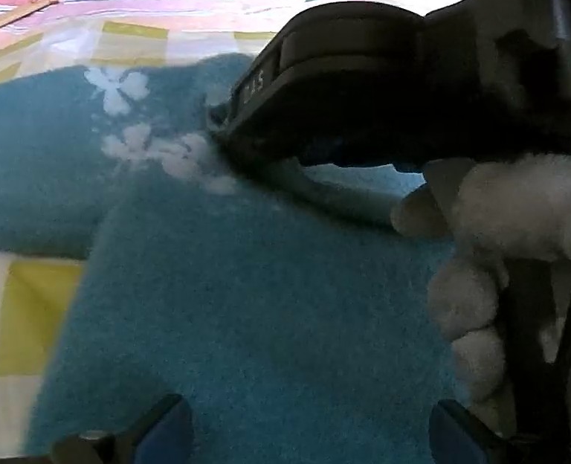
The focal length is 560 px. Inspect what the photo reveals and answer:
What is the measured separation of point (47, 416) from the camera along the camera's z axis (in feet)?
0.480

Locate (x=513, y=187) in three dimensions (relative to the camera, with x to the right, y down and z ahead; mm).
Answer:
(49, -10, 113)

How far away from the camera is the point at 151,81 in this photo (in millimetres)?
322

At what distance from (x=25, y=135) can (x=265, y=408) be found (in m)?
0.190

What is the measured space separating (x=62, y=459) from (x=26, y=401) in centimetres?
9.0

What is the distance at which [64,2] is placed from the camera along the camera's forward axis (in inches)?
21.17

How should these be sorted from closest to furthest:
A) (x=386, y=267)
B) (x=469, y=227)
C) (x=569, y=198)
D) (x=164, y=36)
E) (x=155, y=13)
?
1. (x=569, y=198)
2. (x=469, y=227)
3. (x=386, y=267)
4. (x=164, y=36)
5. (x=155, y=13)

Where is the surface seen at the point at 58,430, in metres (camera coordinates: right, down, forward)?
(-0.067, 0.056, 0.144)

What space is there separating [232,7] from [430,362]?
1.484ft

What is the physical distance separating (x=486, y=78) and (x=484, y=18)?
0.011 meters

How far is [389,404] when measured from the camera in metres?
0.169

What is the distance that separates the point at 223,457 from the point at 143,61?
313mm

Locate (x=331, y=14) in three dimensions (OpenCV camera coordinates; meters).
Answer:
(0.011, -0.054, 0.130)

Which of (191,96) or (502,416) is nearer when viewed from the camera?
(502,416)

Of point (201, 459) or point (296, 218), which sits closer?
point (201, 459)

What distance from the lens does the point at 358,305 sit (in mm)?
197

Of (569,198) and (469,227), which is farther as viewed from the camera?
(469,227)

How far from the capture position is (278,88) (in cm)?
14.3

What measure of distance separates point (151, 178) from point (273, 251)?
6.0cm

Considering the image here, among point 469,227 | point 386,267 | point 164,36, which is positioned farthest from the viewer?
point 164,36

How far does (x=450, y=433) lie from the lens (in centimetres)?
11.6

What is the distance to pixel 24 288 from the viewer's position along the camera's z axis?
0.195 metres

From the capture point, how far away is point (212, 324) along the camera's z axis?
0.591ft
